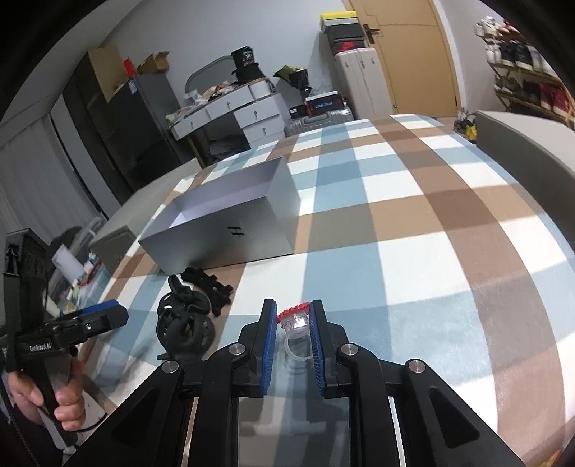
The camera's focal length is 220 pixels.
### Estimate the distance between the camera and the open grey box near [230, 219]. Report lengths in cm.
18.6 cm

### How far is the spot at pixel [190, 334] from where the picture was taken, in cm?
14.8 cm

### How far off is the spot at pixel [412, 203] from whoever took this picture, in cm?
20.0 cm

